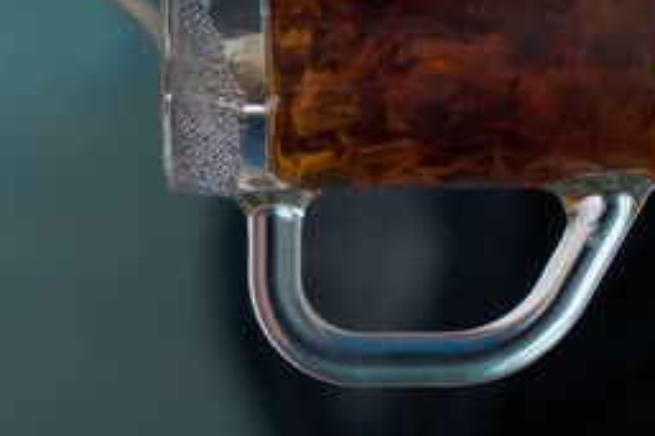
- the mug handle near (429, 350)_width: 1.5 inches
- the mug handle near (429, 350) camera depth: 14.9 inches
